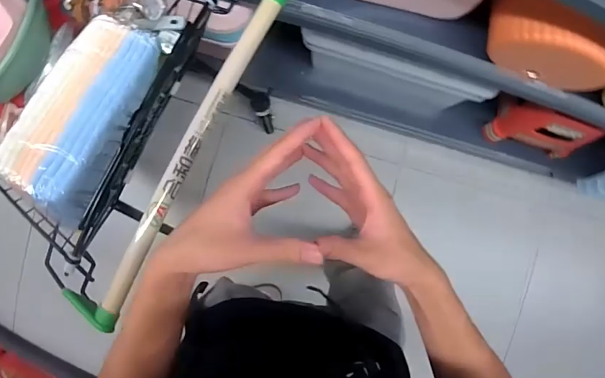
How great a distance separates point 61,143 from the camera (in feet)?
1.94

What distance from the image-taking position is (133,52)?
26.21 inches

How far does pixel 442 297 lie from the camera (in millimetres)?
386

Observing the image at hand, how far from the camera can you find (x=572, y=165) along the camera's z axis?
1276 mm

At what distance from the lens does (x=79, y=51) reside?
635 millimetres

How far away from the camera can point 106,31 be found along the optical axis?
0.66 metres

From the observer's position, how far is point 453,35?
2.667 ft

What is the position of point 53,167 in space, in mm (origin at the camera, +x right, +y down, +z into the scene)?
(-357, -18, 567)

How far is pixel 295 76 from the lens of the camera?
1324 mm

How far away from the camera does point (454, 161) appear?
144.7 cm
